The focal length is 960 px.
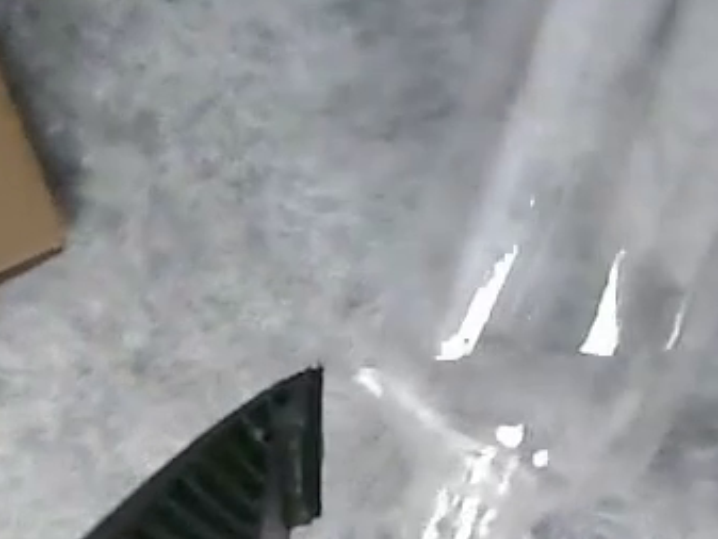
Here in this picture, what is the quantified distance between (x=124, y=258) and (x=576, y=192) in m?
0.081

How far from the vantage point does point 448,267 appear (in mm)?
161

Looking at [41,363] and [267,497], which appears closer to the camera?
[267,497]

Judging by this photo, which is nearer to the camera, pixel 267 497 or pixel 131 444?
pixel 267 497

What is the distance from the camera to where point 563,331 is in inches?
6.22

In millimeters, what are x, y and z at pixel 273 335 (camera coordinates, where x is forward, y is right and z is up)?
(172, -15, -12)

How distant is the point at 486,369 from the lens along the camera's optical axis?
0.535 feet

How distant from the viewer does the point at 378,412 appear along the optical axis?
170mm

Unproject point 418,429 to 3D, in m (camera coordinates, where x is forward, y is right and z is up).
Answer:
(0.169, 0.011, -0.028)

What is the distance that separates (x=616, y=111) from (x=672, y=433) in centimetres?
5.5

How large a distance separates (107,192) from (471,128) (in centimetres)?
6.6

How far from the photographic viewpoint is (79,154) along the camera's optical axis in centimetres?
17.3

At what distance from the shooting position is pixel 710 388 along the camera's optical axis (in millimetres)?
154

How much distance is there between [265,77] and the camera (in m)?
0.161

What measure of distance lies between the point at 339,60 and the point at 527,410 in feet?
0.219

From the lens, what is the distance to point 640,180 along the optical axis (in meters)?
0.149

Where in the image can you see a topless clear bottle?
(663, 105)
